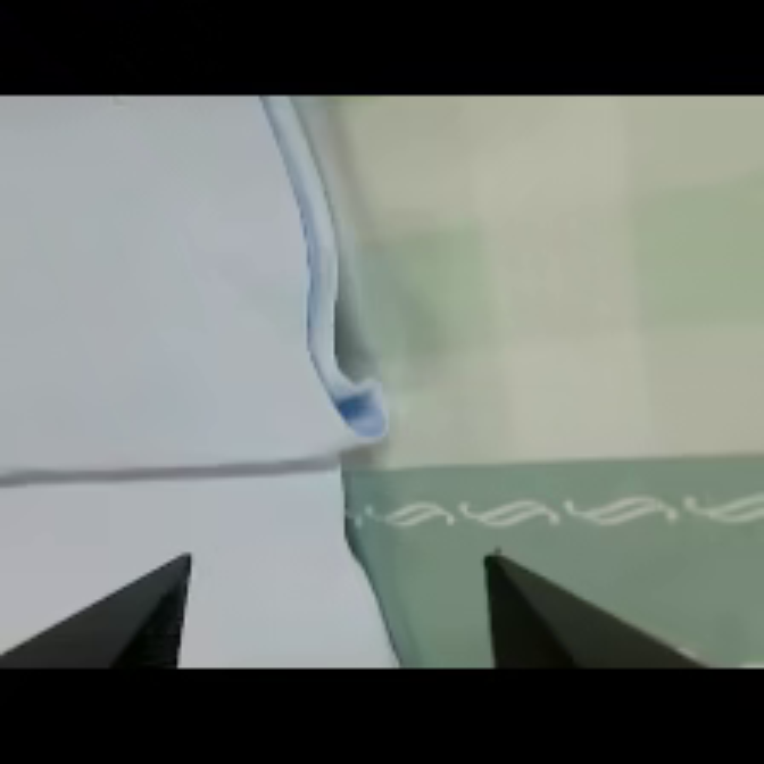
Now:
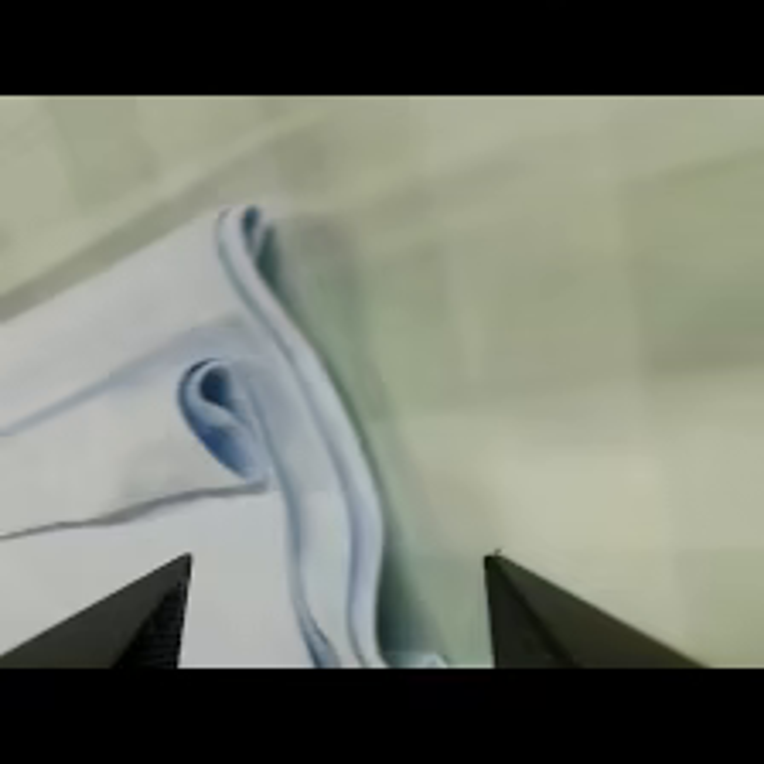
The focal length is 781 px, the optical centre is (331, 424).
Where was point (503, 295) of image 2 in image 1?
out of view
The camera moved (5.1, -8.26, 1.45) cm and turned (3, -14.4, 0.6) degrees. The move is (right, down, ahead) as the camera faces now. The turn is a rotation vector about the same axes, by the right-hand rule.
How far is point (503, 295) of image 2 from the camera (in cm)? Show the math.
Same point in image 1: out of view, so can't triangulate
Depth ~ 17.9 cm
